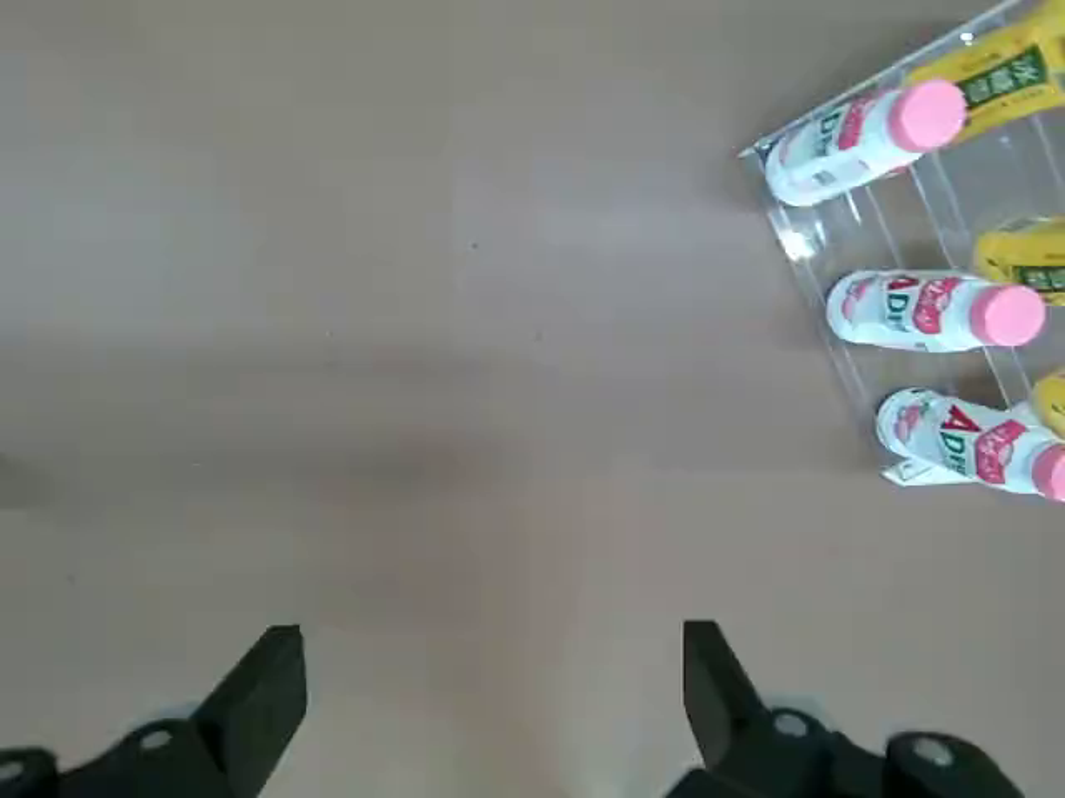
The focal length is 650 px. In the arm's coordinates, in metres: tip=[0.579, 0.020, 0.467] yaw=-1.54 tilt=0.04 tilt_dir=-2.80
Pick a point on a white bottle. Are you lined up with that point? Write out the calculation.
White bottle: at (874, 133)
Where the gripper would land: (521, 383)
Offset right in the image ≈ 0.234 m
Offset up in the image ≈ 0.184 m
Image right, in the arm's axes = (cos(yaw), sin(yaw)) = (cos(-1.54), sin(-1.54)) = (0.031, -1.000)
Image up, in the arm's axes = (-sin(yaw), cos(yaw)) = (1.000, 0.031)
Move = offset right * image right + offset up * image up = 0.234 * (0.031, -1.000) + 0.184 * (1.000, 0.031) = (0.191, -0.228) m
Target = tip + move = (0.579, 0.020) + (0.191, -0.228) = (0.770, -0.208) m
Distance to move = sqrt(0.191^2 + (-0.228)^2) = 0.297 m
Lined up (within 0.02 m)? 0.297 >= 0.02, so no
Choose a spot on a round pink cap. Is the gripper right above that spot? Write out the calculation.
Round pink cap: at (926, 117)
Where the gripper would land: (521, 383)
Offset right in the image ≈ 0.252 m
Offset up in the image ≈ 0.187 m
Image right, in the arm's axes = (cos(yaw), sin(yaw)) = (cos(-1.54), sin(-1.54)) = (0.031, -1.000)
Image up, in the arm's axes = (-sin(yaw), cos(yaw)) = (1.000, 0.031)
Move = offset right * image right + offset up * image up = 0.252 * (0.031, -1.000) + 0.187 * (1.000, 0.031) = (0.195, -0.246) m
Target = tip + move = (0.579, 0.020) + (0.195, -0.246) = (0.774, -0.226) m
Distance to move = sqrt(0.195^2 + (-0.246)^2) = 0.314 m
Lined up (within 0.02 m)? 0.314 >= 0.02, so no
